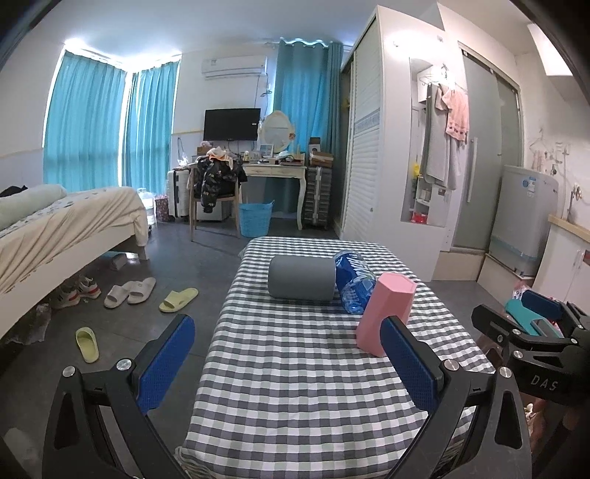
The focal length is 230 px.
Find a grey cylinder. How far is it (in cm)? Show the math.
Position in the image: (294, 276)
Opposite edges: (267, 275), (335, 280)
Size in the image = √((335 - 267)² + (280 - 275)²) = 68 px
Physical size ≈ 10.2 cm
Distance from the camera = focal length · physical size / size in the image = 230 · 10.2 / 68 = 34.5 cm
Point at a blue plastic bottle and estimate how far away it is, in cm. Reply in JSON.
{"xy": [355, 280], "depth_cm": 31.6}
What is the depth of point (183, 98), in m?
2.404
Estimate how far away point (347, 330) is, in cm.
30.3
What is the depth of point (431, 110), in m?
1.022
